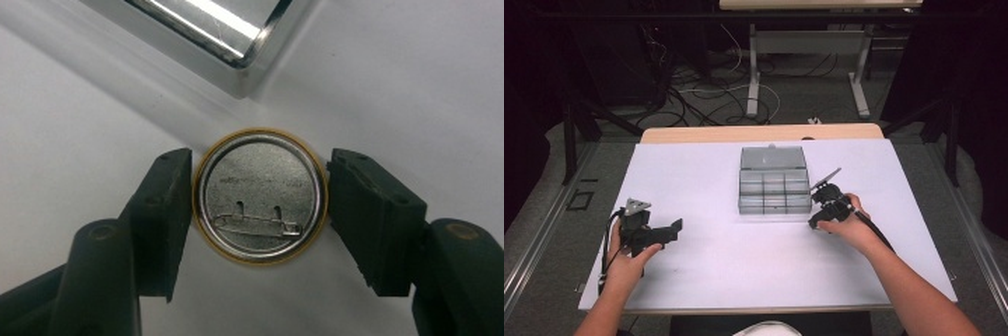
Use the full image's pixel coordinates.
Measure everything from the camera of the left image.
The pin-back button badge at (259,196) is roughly 3.7 cm across.
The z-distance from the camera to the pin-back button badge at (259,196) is 9.0 cm.
